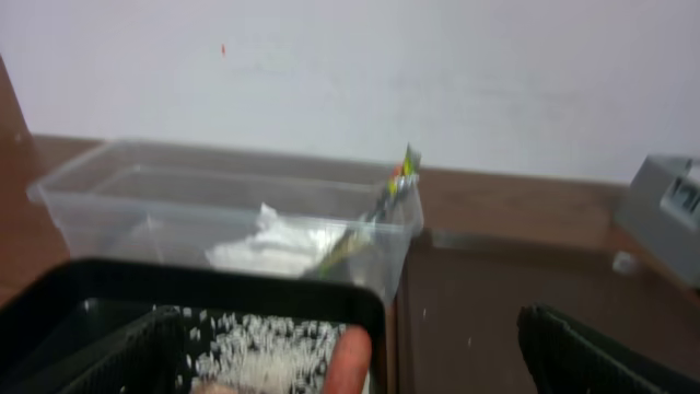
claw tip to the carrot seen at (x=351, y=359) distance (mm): 168
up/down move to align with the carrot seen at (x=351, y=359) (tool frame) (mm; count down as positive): 135
